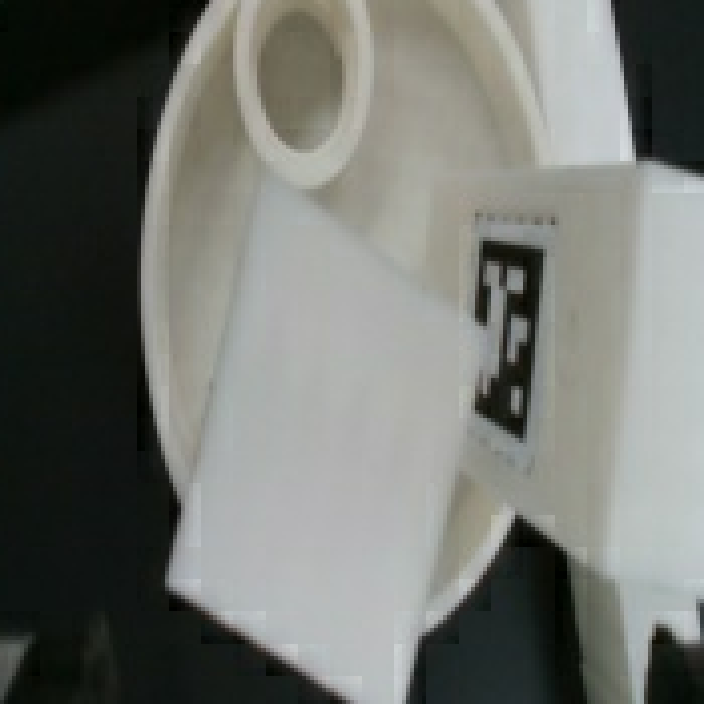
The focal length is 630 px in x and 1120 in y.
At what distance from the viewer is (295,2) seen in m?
0.167

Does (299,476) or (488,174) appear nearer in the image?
(299,476)

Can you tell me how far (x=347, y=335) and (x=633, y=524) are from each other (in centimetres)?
4.7

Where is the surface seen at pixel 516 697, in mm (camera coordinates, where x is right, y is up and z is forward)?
(50, -59, 193)

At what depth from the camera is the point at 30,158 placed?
0.551 ft

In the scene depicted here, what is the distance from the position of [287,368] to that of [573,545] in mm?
51

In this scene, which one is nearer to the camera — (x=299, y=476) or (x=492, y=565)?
(x=299, y=476)

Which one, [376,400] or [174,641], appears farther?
[174,641]

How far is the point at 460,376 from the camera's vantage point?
0.291 ft

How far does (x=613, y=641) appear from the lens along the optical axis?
0.553ft

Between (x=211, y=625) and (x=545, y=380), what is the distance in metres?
0.108

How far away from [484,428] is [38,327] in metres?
0.120

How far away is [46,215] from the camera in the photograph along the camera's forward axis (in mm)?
169

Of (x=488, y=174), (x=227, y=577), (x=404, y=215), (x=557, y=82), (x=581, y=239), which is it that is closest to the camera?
(x=227, y=577)

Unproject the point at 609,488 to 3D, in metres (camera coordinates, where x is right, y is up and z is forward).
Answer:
(0.039, -0.012, 0.097)

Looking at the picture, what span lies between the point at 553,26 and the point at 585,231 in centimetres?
6.0

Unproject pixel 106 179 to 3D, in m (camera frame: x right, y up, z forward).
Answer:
(-0.066, 0.026, 0.171)

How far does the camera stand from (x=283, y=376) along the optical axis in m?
0.086

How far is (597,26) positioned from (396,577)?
106mm

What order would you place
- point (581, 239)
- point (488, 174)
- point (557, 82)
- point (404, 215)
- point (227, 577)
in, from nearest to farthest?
point (227, 577)
point (581, 239)
point (488, 174)
point (557, 82)
point (404, 215)

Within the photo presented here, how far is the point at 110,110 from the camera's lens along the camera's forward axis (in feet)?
0.558

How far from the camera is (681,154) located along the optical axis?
7.61 inches

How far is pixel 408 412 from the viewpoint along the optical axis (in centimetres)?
8.8
